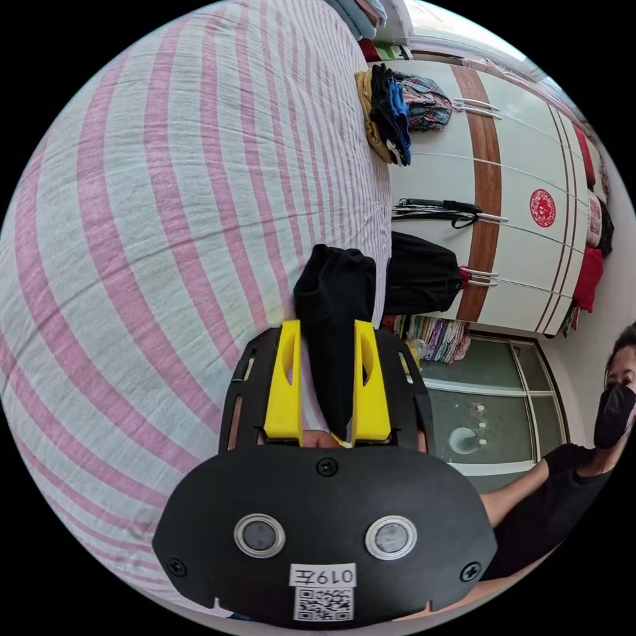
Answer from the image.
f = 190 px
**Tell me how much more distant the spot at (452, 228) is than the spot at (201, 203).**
1.119 metres

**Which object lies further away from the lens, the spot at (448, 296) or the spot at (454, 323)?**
the spot at (454, 323)

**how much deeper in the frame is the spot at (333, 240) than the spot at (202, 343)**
0.178 metres

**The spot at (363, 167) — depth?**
0.375 metres

